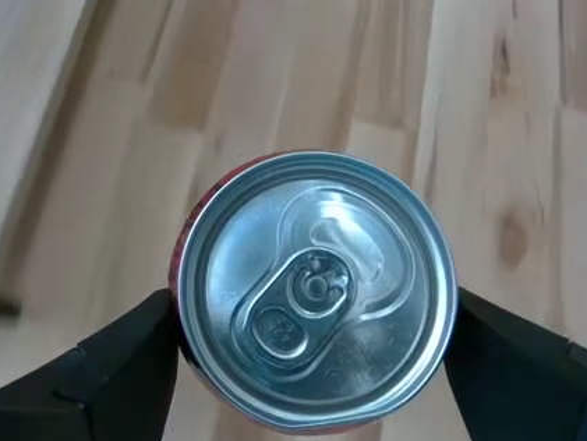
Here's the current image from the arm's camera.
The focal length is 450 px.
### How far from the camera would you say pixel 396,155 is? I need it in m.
0.288 meters.

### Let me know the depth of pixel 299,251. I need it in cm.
9.0 centimeters.

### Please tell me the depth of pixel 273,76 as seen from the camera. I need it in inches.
11.6 inches.

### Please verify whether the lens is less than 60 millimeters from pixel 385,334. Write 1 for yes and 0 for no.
0

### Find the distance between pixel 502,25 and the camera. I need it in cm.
32.7 centimeters.

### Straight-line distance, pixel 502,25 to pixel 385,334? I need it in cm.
31.3 centimeters.

